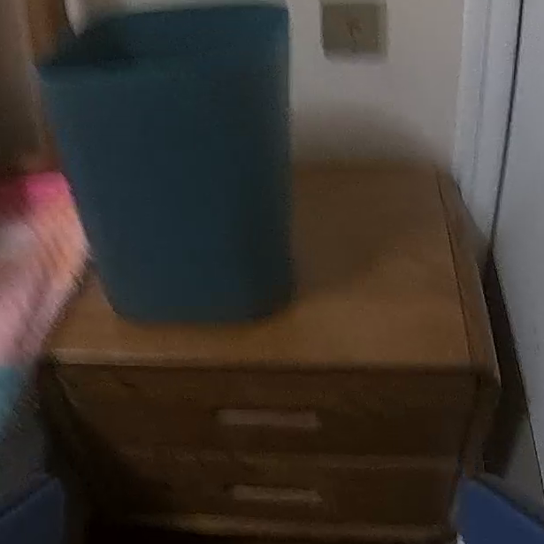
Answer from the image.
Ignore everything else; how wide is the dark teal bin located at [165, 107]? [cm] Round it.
approximately 20 centimetres
